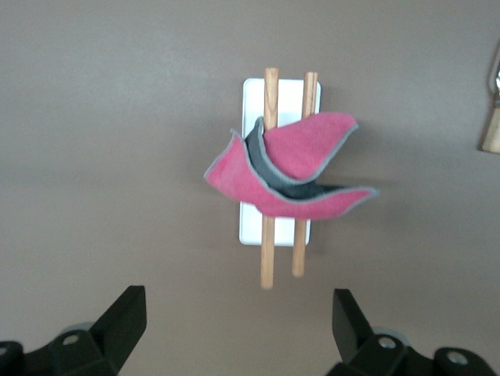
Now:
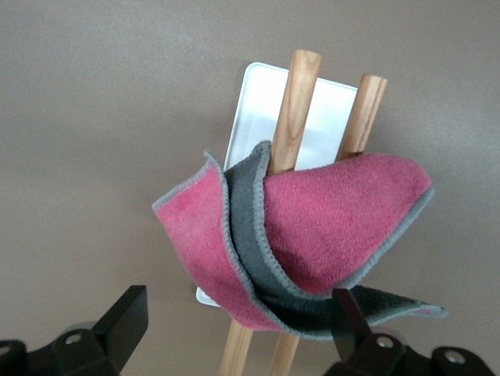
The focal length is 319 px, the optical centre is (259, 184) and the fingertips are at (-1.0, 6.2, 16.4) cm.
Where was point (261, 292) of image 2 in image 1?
[270, 188]
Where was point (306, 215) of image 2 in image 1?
[286, 147]
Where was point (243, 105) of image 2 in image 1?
[245, 106]
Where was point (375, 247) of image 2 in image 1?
[325, 156]
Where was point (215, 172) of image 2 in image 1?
[238, 139]
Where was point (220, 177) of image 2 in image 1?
[241, 141]
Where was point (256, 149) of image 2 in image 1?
[256, 122]
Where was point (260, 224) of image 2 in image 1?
[264, 153]
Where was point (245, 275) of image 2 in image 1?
[262, 179]
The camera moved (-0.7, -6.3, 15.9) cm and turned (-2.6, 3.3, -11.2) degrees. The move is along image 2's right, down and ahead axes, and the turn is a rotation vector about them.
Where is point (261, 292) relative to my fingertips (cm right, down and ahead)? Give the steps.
Match in image 1: (270, 188)
Lens distortion: small
Corrected for the turn = (270, 188) rotated by (2.6, -3.3, 11.2) degrees = (252, 174)
Parallax in y = 174 - 292 = -118 px
Pixels from centre = 174 - 184 = -10 px
Depth = (focal length * move down - pixels from centre * move ahead) / parallax = (319 * (-6.3) - (-10) * 15.9) / (-118) = (-2009.7 - (-159)) / (-118) = -1850.7 / (-118) = 15.7 cm
Right of the camera = (x - centre x) * depth / focal length = (261 - 259) * 15.7 / 319 = 0.1 cm
Down from the camera = (y - centre y) * depth / focal length = (292 - 184) * 15.7 / 319 = 5.3 cm
From the fingertips = (right, down, depth) - fingertips = (0.1, 5.3, 15.7) - (-1.0, 6.2, 16.4) = (1.1, -0.9, -0.7) cm
Would the fingertips close on that exact spot? yes
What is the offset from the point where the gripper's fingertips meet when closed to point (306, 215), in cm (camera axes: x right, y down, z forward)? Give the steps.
Match in image 1: (286, 147)
Lens distortion: small
Corrected for the turn = (286, 147) rotated by (2.6, -3.3, 11.2) degrees = (276, 137)
Parallax in y = 137 - 215 = -78 px
Pixels from centre = 137 - 184 = -47 px
Depth = (focal length * move down - pixels from centre * move ahead) / parallax = (319 * (-6.3) - (-47) * 15.9) / (-78) = (-2009.7 - (-747.3)) / (-78) = -1262.4 / (-78) = 16.2 cm
Right of the camera = (x - centre x) * depth / focal length = (306 - 259) * 16.2 / 319 = 2.4 cm
Down from the camera = (y - centre y) * depth / focal length = (215 - 184) * 16.2 / 319 = 1.6 cm
From the fingertips = (right, down, depth) - fingertips = (2.4, 1.6, 16.2) - (-1.0, 6.2, 16.4) = (3.4, -4.6, -0.2) cm
Would the fingertips close on that exact spot? no
